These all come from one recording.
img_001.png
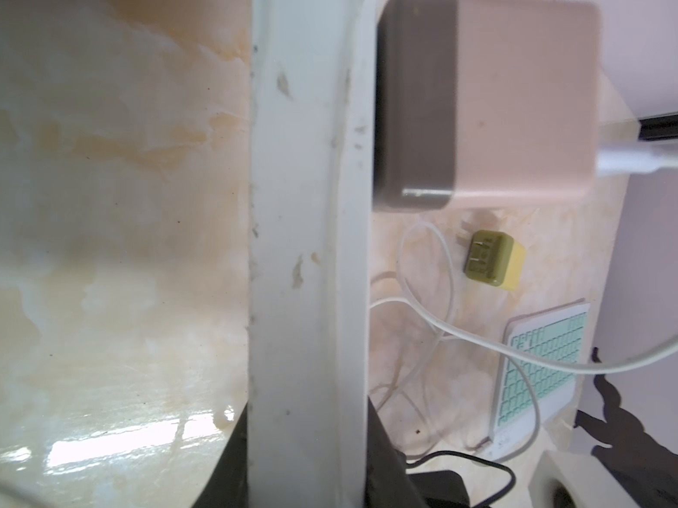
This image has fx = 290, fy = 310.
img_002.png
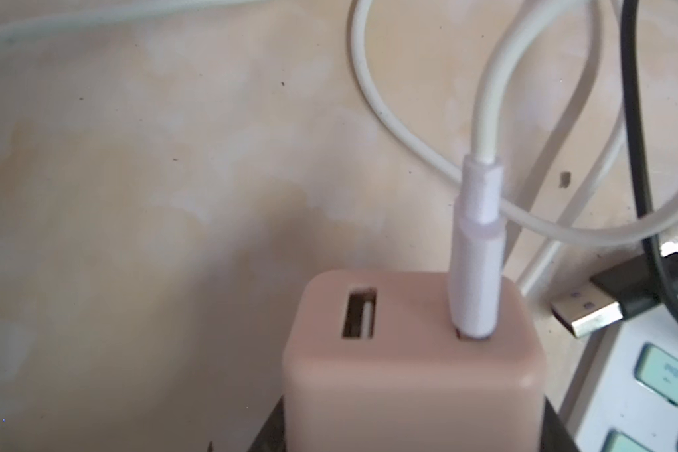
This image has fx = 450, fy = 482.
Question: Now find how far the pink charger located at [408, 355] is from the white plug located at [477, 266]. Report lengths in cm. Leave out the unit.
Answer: 1.5

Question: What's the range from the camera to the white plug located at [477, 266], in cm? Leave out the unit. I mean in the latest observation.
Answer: 6.1

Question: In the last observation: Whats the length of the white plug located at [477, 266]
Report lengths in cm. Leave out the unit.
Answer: 2.4

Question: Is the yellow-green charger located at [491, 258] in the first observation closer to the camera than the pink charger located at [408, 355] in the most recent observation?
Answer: no

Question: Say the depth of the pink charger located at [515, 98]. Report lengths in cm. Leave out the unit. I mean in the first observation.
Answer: 6.0

